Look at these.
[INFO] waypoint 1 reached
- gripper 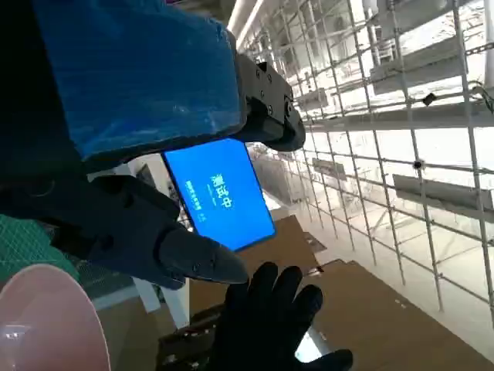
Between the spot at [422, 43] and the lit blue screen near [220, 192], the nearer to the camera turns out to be the lit blue screen near [220, 192].
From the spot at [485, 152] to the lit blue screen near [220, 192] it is 2.30 metres.
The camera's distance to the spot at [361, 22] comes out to 3.27 metres.
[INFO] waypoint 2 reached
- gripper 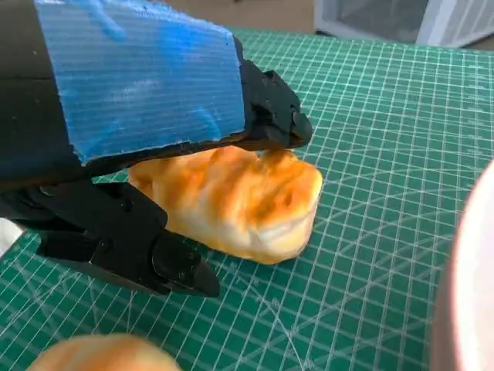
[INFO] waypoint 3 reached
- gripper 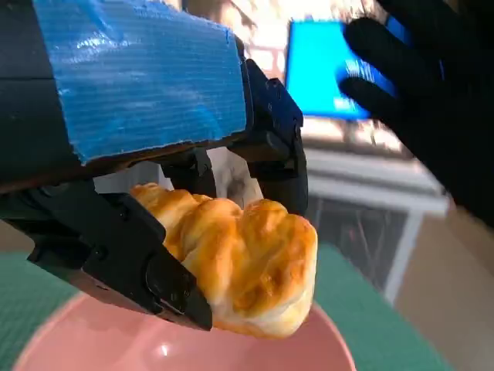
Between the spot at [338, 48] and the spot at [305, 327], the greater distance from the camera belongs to the spot at [338, 48].
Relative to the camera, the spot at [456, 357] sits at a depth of 1.30 metres.
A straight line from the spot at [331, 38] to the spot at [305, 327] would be 1.16 metres long.
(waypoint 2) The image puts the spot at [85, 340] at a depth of 0.12 metres.
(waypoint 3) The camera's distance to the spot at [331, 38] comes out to 1.14 metres.
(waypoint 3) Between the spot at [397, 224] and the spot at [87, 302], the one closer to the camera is the spot at [87, 302].
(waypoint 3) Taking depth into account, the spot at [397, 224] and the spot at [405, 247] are 0.13 metres apart.
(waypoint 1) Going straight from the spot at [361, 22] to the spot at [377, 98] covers 0.83 metres.
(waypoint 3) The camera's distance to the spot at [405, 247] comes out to 1.48 metres.
